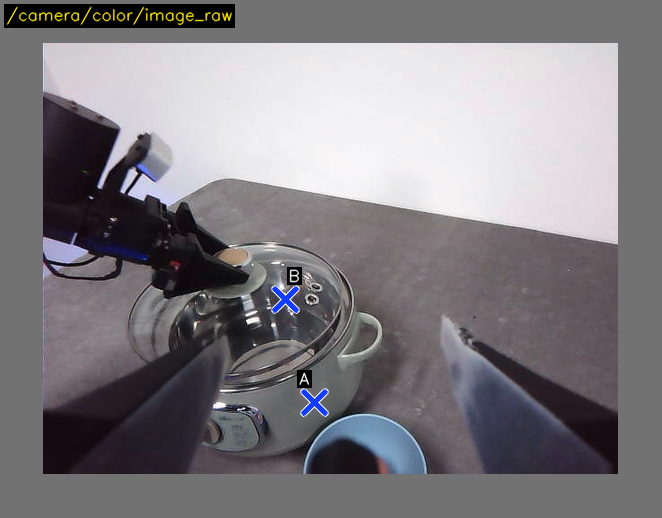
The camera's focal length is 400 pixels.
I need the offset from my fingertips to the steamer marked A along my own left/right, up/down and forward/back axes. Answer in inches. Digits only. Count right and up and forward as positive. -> [-1.0, -8.8, 8.9]
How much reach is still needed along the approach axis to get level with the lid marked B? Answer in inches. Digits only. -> 14.9
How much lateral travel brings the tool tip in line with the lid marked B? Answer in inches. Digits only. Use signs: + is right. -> -2.7
